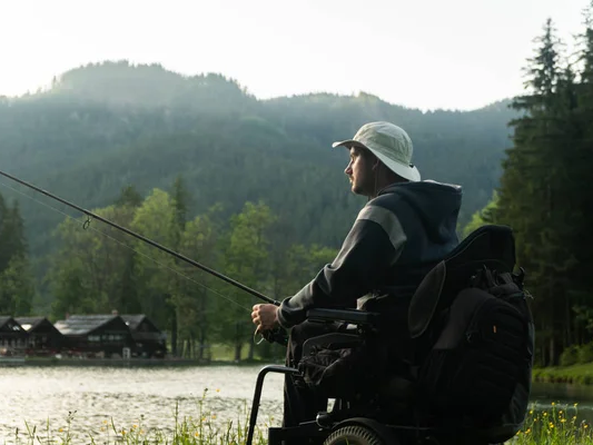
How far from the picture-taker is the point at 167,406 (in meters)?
22.2

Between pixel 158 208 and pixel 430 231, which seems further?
pixel 158 208

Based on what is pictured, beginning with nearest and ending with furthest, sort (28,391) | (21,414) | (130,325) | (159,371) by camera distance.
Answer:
(21,414) < (28,391) < (159,371) < (130,325)

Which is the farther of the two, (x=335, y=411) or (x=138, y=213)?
(x=138, y=213)

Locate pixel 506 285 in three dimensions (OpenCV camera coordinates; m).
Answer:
(0.80, 0.24, 3.71)

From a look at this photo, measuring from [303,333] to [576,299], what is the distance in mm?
33827

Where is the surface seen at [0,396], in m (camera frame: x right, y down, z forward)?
(-8.03, 4.72, 26.16)

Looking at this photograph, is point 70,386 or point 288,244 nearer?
point 70,386

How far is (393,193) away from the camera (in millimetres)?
3959

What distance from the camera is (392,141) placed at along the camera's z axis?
425 centimetres

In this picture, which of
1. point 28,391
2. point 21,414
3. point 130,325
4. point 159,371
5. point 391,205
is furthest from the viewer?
point 130,325

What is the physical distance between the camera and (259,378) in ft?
13.3

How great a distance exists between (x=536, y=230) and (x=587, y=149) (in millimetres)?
3724

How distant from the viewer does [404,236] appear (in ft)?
12.6

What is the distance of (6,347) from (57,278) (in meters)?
9.12

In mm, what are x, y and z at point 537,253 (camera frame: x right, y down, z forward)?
(9304, 1179, 37374)

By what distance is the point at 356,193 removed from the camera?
14.3ft

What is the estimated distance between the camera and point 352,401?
3883 millimetres

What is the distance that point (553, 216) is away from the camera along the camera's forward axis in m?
37.2

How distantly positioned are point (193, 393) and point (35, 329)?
156 ft

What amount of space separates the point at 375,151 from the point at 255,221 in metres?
68.2

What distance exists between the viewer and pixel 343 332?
397 cm

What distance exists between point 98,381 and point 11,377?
5.19m
